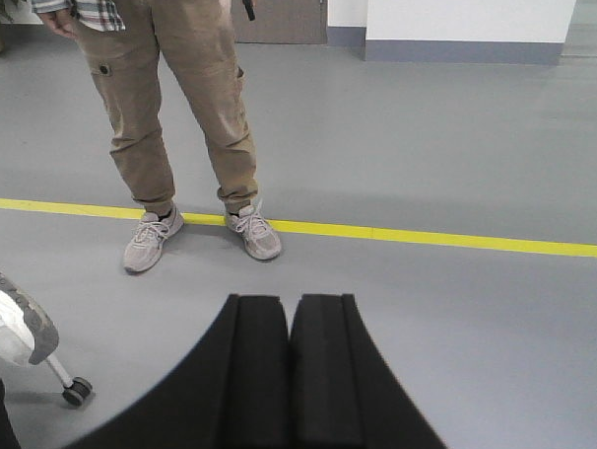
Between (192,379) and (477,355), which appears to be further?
(477,355)

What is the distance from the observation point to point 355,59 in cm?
271.5

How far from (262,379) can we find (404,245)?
1.420 metres

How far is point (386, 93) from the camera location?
233.9cm

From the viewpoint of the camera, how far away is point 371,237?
4.968ft

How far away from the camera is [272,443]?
8.1 centimetres

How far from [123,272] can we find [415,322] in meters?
0.838

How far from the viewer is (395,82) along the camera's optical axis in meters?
2.430

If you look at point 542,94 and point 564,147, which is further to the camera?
point 542,94

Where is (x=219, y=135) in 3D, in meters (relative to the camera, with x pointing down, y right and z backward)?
(-0.231, -0.207, -1.260)

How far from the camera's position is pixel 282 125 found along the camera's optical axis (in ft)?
7.008

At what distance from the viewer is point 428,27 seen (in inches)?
99.44

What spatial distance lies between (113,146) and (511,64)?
2.111 metres

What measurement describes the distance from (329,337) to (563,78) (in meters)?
2.679

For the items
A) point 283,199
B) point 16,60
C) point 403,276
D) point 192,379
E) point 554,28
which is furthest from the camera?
point 16,60

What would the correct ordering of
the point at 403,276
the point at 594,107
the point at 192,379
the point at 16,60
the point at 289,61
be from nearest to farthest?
the point at 192,379 → the point at 403,276 → the point at 594,107 → the point at 289,61 → the point at 16,60

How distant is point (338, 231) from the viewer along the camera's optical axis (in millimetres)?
1545

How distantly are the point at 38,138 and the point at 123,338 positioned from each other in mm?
1319

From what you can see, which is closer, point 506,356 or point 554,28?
point 506,356

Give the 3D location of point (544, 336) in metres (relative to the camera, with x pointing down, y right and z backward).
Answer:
(0.269, 0.589, -1.197)

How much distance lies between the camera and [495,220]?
1.546 metres

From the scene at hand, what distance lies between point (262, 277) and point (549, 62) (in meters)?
2.032

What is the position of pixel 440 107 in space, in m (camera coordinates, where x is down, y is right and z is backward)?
(-0.528, 0.640, -2.190)
